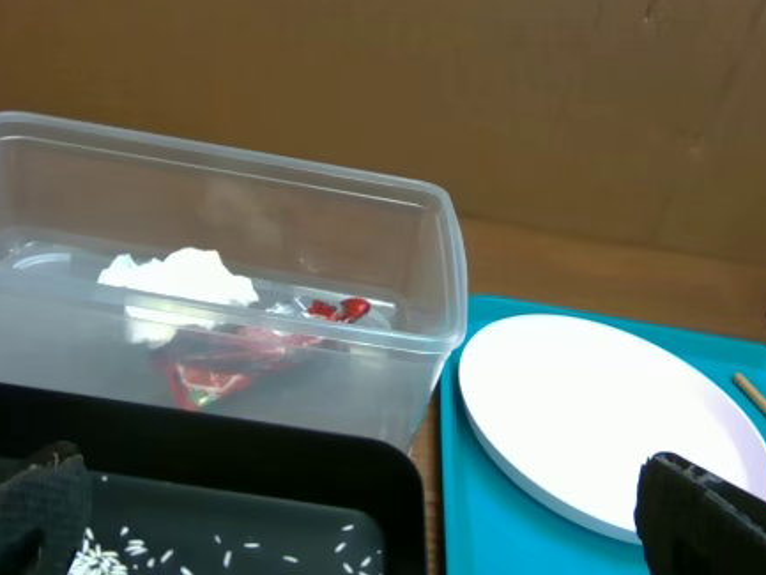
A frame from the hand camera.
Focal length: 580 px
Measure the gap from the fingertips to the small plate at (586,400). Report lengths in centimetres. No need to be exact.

32

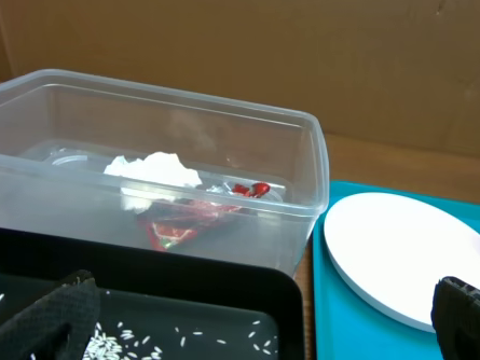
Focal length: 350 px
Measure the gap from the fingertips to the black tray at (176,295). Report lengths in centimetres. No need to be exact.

21

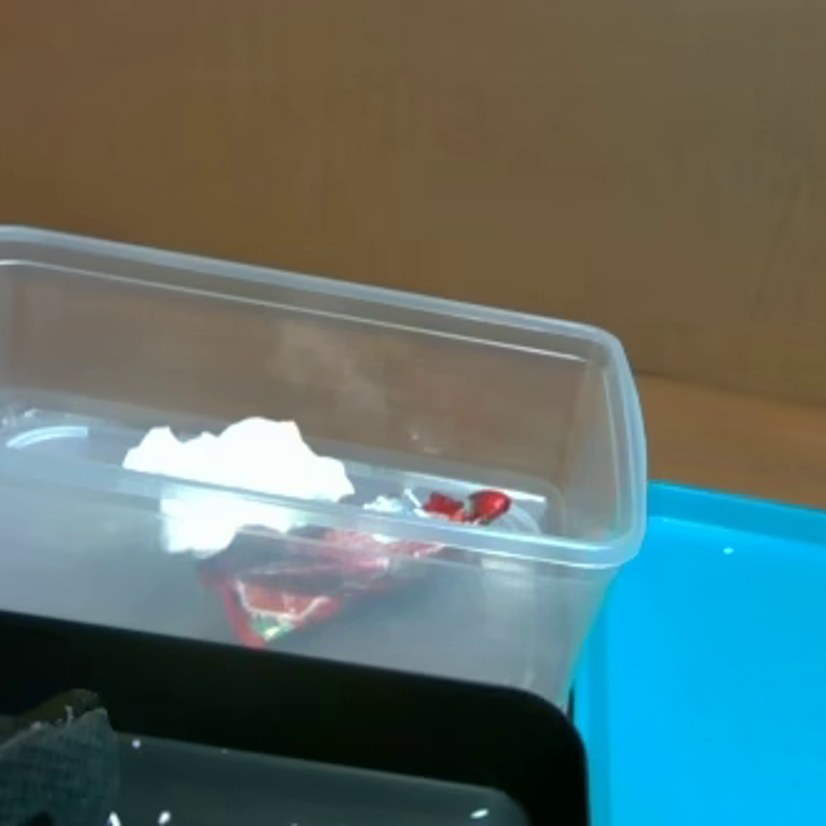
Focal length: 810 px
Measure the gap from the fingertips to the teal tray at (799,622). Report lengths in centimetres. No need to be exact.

33

